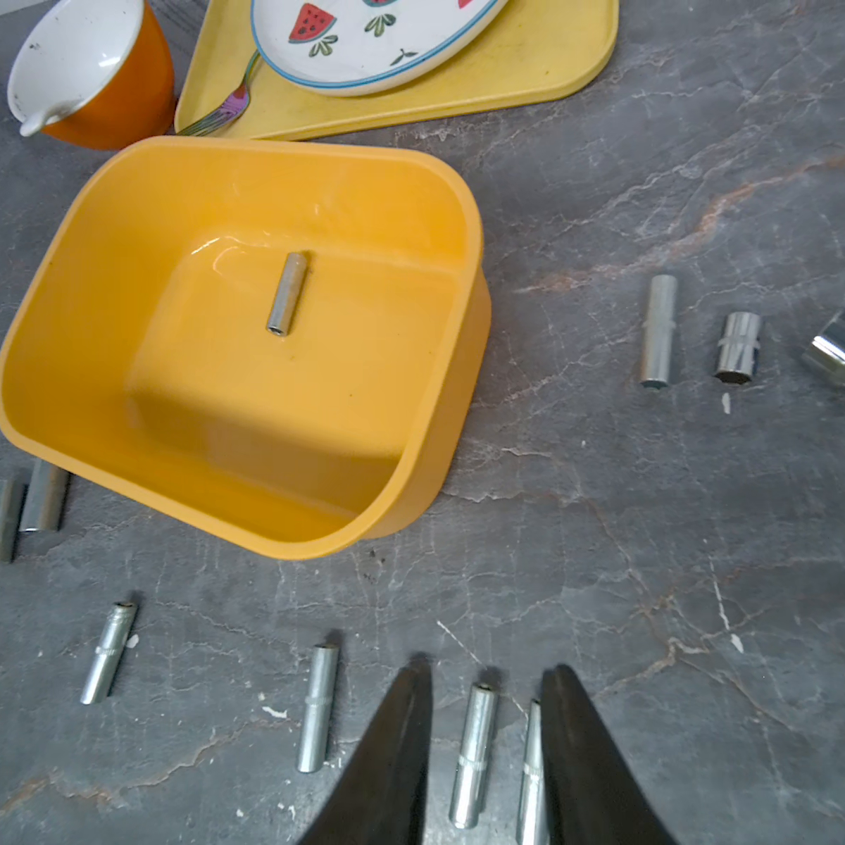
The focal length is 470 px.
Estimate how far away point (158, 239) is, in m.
0.293
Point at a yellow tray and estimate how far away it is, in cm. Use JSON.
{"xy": [542, 51], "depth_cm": 27.6}
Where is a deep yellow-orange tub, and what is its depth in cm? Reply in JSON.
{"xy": [289, 441], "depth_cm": 25.5}
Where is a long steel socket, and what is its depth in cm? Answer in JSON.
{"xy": [326, 653], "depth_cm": 21.4}
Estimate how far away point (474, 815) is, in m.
0.184
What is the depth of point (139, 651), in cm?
25.2
